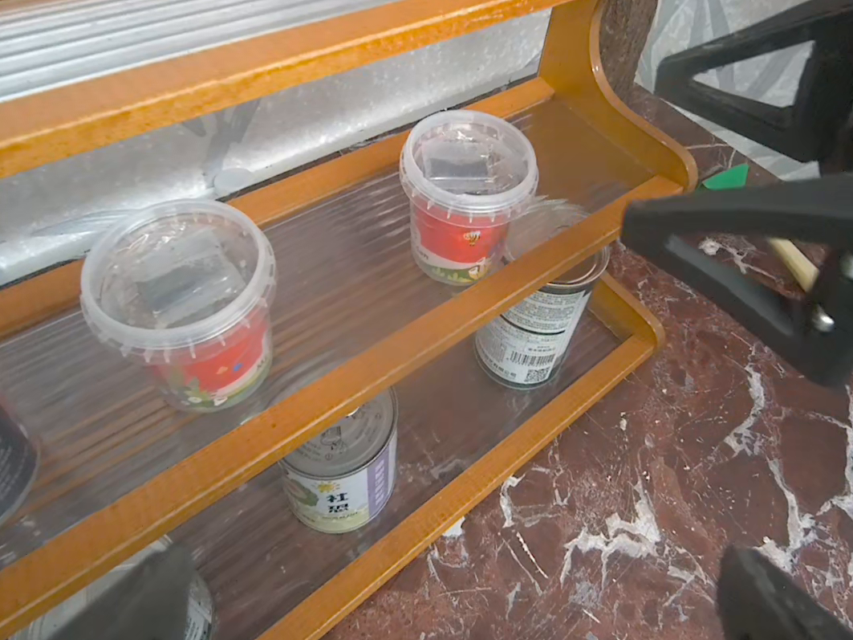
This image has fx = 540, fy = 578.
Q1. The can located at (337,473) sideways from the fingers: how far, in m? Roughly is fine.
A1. Left by 0.06 metres.

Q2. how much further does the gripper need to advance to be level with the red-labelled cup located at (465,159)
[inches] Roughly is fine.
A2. About 8 inches.

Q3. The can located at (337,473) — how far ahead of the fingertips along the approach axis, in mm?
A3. About 150 millimetres.

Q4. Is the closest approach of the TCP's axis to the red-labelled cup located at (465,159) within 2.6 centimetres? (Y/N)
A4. Y.

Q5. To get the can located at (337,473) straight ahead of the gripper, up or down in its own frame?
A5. Down.

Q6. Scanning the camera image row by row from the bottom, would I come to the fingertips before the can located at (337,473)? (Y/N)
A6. Y.

